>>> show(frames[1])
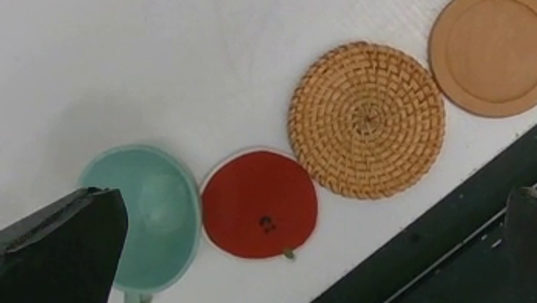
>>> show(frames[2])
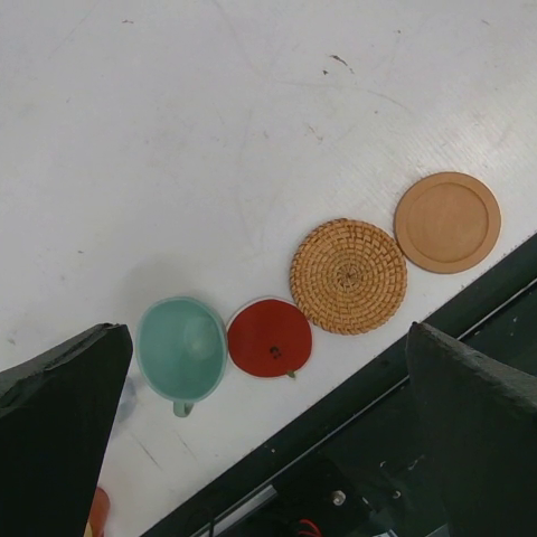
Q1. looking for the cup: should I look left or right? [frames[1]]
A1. Left

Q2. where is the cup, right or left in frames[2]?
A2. Left

